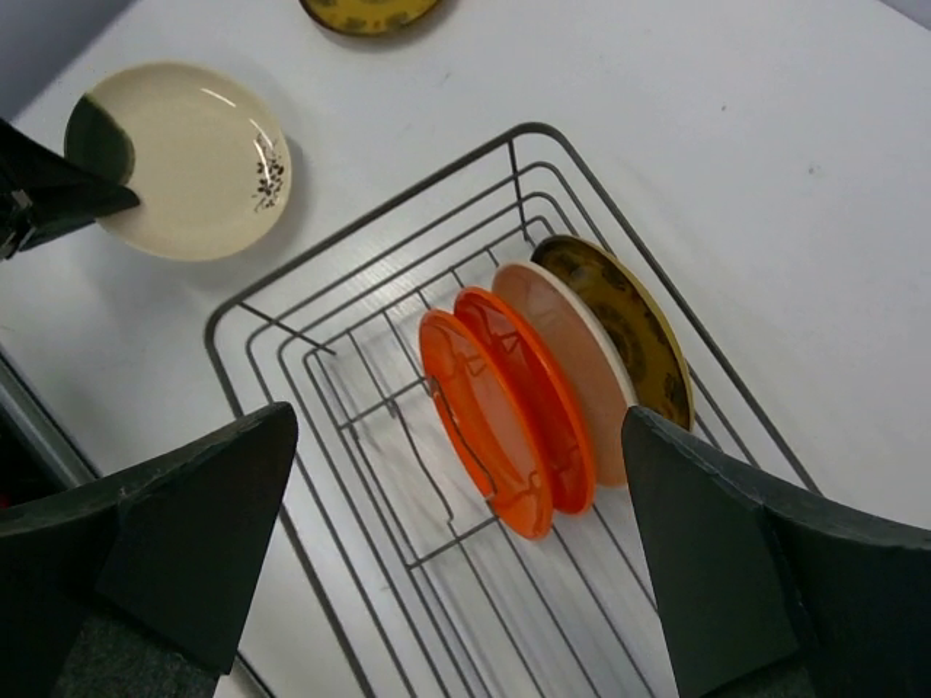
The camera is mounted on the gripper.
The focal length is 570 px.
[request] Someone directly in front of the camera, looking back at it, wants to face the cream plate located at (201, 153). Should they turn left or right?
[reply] Right
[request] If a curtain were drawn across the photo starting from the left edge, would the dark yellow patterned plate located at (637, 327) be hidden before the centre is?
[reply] No
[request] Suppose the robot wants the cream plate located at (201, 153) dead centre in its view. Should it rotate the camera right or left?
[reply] Left
